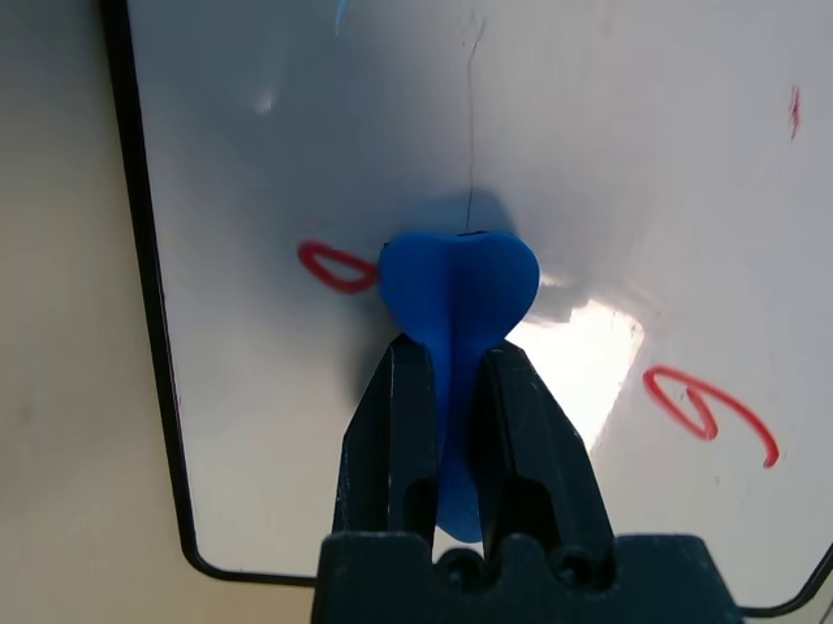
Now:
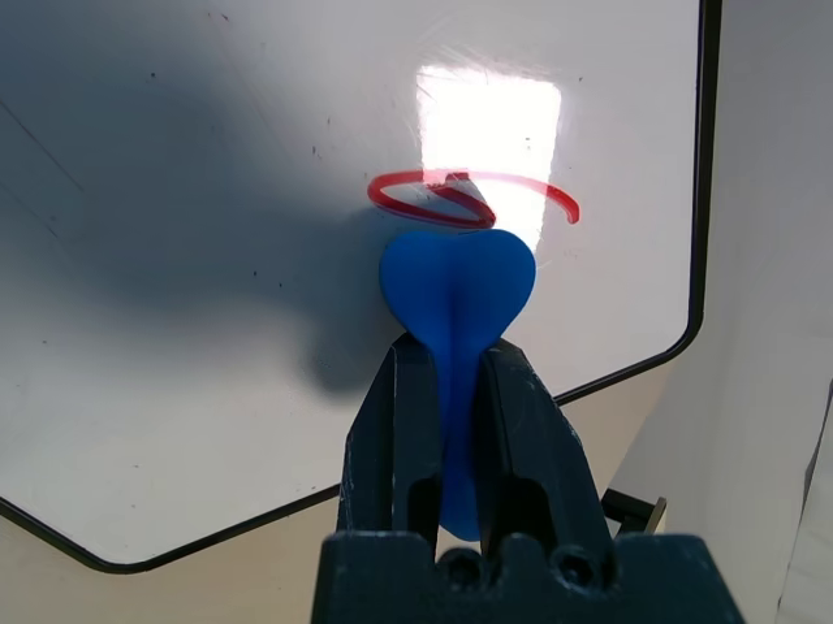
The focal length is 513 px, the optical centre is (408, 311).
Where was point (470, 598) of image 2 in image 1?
on the gripper
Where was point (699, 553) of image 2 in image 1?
on the gripper
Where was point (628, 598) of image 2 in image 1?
on the gripper
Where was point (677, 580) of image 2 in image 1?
on the gripper
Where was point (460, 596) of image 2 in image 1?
on the gripper
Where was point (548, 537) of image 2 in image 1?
on the gripper
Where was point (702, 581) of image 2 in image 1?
on the gripper
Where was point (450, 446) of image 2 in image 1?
on the gripper
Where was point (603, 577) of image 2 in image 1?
on the gripper
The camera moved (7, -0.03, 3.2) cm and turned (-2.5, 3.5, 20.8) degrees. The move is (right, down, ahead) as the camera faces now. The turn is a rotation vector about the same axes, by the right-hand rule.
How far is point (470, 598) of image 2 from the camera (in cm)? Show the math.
In image 1: it moves with the camera, so can't triangulate
Estimated depth ~ 5.7 cm
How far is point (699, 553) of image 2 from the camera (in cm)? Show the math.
In image 1: it moves with the camera, so can't triangulate
Estimated depth ~ 6.2 cm
